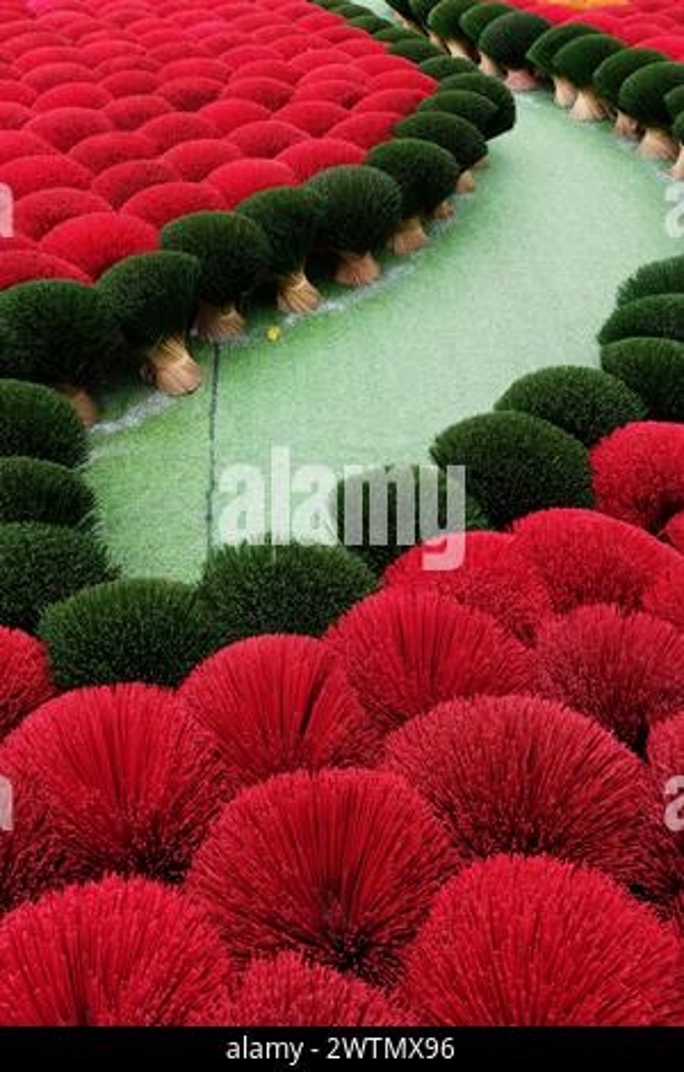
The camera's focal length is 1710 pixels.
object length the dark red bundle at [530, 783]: 0.4 m
